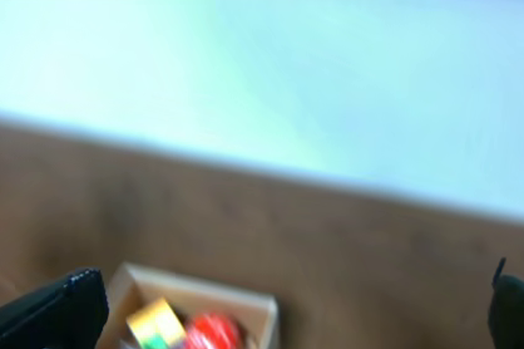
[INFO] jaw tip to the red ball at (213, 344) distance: 39.8 centimetres.
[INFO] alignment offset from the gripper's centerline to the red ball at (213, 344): Left: 8.7 centimetres, down: 30.1 centimetres.
